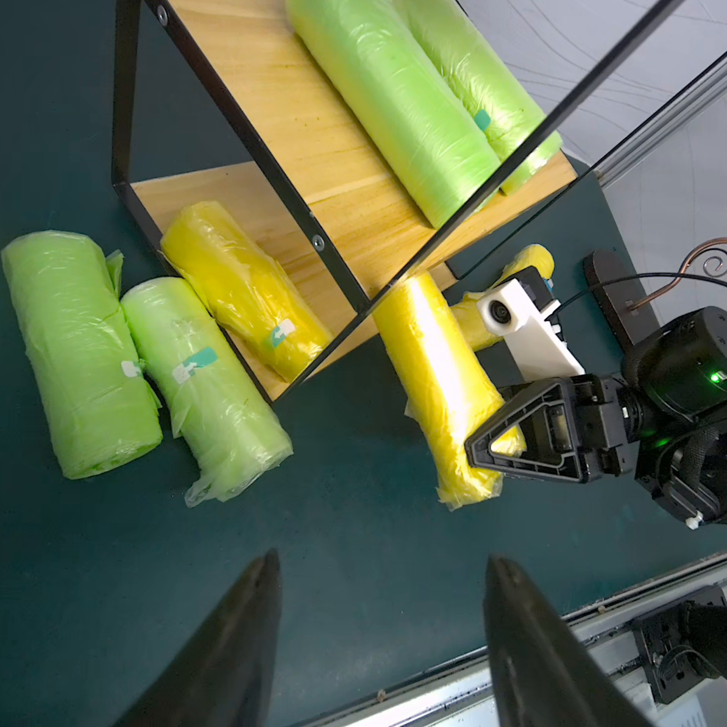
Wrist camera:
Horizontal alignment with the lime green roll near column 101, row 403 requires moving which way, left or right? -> Going by the photo, left.
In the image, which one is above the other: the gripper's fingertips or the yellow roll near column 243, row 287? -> The yellow roll near column 243, row 287 appears above the gripper's fingertips in the image.
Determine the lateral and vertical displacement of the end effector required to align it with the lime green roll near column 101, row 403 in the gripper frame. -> It's 0.155 m left and 0.038 m down.
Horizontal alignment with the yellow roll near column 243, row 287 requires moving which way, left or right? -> Going by the photo, left.
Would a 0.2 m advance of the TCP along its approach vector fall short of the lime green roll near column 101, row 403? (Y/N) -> N.
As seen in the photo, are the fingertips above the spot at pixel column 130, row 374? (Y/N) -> N.
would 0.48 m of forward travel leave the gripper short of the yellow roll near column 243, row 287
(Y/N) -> N.
